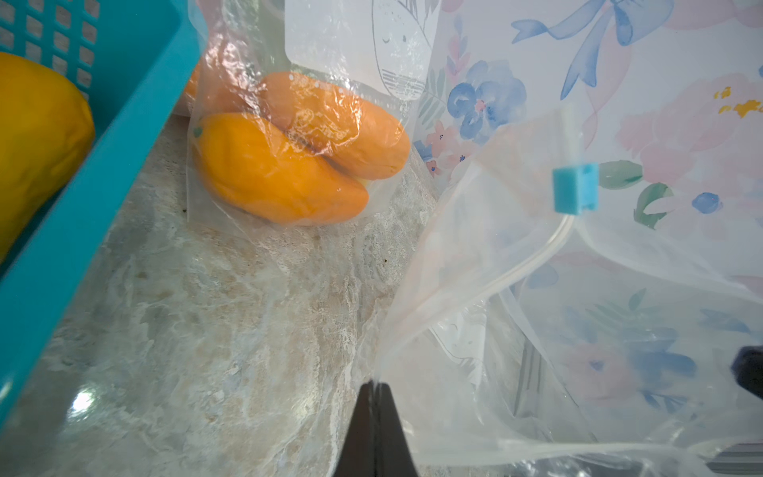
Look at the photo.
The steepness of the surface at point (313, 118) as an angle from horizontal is 54°.
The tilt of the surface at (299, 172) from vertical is 48°.
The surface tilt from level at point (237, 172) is 66°.
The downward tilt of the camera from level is 37°.
